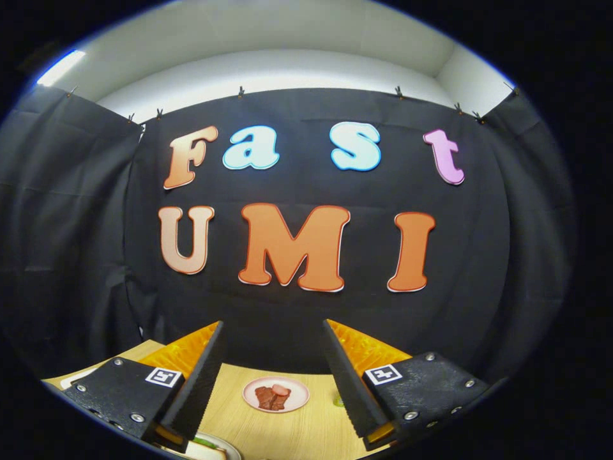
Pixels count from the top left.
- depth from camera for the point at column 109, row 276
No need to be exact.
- 0.67m.
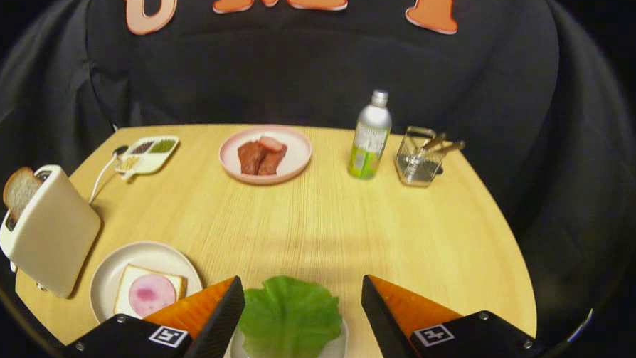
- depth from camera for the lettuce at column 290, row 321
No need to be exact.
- 0.21m.
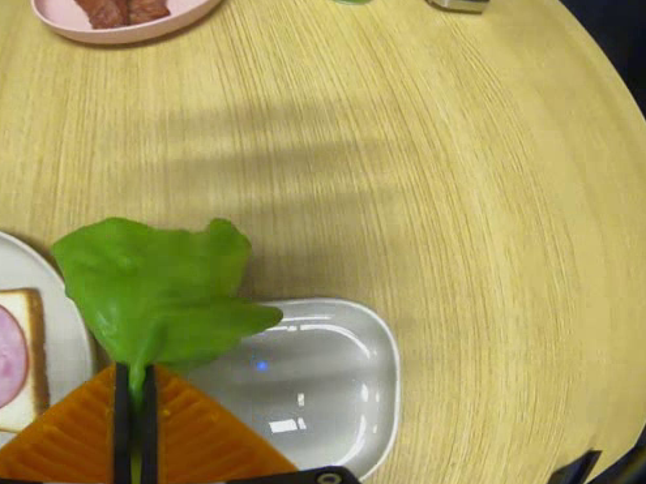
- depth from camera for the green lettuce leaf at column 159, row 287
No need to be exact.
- 0.15m.
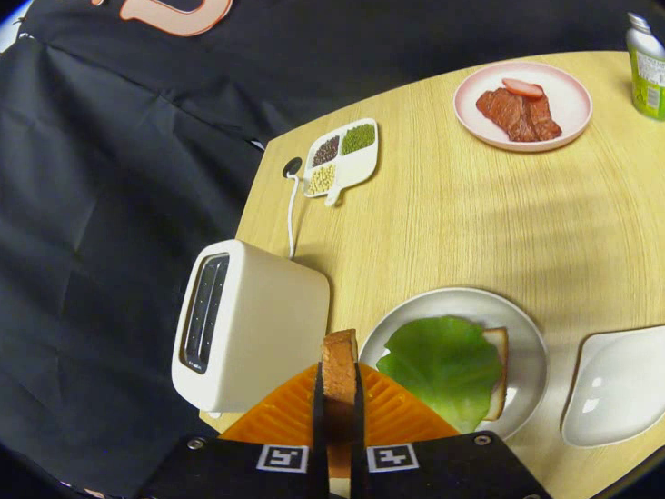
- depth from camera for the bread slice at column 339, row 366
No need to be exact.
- 0.12m.
